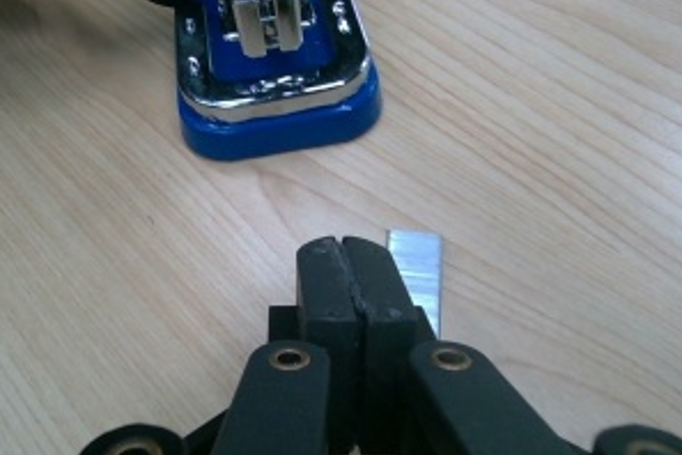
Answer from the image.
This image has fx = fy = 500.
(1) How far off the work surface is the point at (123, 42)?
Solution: 0.000 m.
